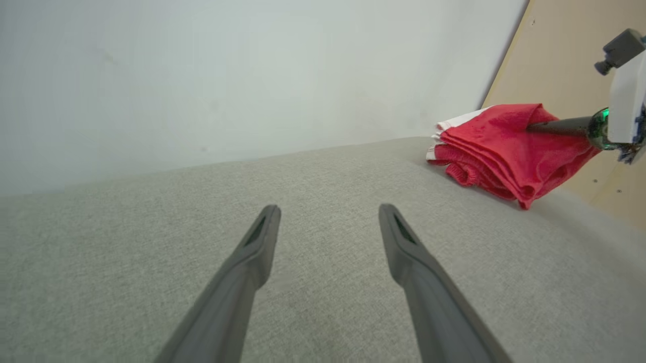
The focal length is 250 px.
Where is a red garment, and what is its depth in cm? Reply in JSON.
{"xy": [510, 160], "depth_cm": 30.1}
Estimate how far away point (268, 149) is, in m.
0.624
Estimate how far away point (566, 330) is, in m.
0.153
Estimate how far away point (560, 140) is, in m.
0.286
